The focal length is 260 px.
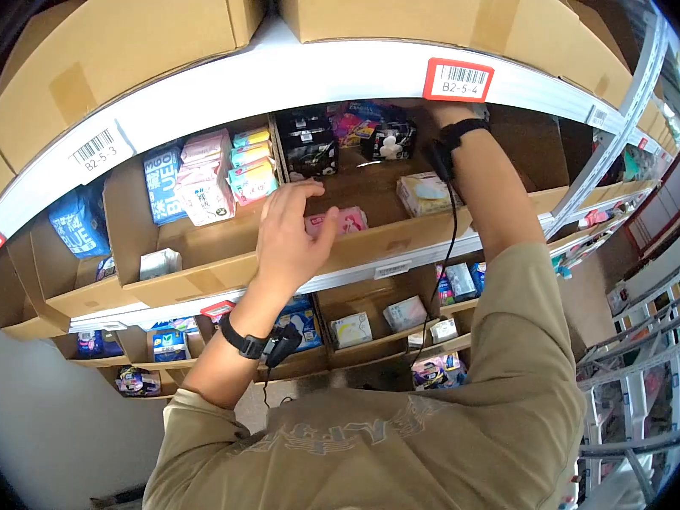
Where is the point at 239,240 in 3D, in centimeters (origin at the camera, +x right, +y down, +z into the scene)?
(-19.3, -2.8, 47.9)

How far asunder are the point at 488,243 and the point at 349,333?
1.549 ft

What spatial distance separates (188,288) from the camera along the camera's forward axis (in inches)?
14.51

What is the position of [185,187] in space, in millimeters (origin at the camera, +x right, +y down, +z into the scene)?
(-287, -124, 414)

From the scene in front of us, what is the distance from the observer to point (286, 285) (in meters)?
0.311

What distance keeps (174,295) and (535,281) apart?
0.509m

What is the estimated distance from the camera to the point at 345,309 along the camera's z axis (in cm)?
79.1

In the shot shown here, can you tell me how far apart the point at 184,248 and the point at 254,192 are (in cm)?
18.5

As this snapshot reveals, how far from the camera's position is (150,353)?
2.178 feet

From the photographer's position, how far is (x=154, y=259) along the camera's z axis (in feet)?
1.236

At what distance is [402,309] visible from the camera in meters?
0.721

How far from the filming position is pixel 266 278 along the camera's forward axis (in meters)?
0.307

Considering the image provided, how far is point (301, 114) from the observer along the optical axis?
535 millimetres

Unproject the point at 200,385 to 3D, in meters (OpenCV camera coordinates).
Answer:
(-0.190, 0.180, 0.288)

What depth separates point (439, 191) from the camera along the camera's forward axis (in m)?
0.444
